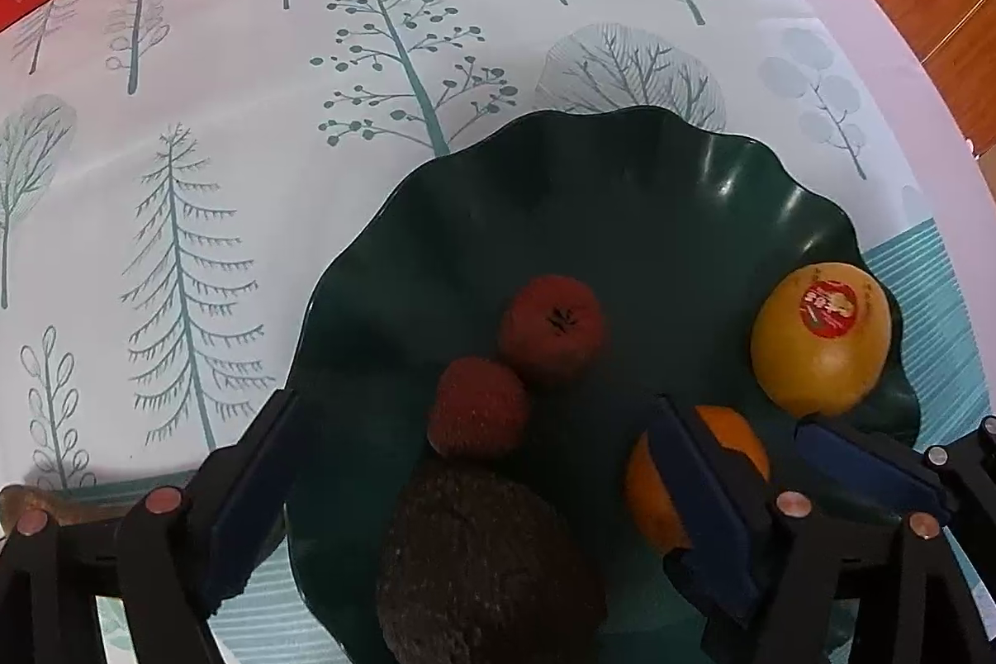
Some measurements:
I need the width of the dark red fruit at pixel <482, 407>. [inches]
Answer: 1.0 in.
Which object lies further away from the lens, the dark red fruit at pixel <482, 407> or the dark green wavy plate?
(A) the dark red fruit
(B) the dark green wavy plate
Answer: (B) the dark green wavy plate
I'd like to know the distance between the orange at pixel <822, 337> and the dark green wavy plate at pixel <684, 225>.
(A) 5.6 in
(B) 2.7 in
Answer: (B) 2.7 in
